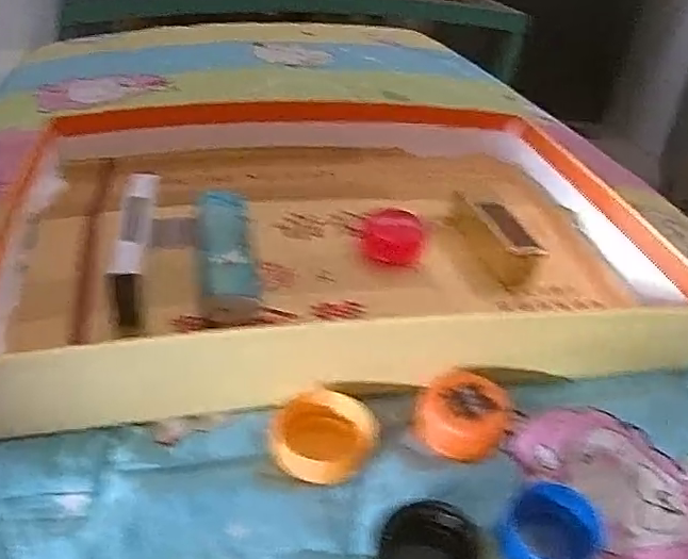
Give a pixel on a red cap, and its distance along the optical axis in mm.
(393, 236), 291mm

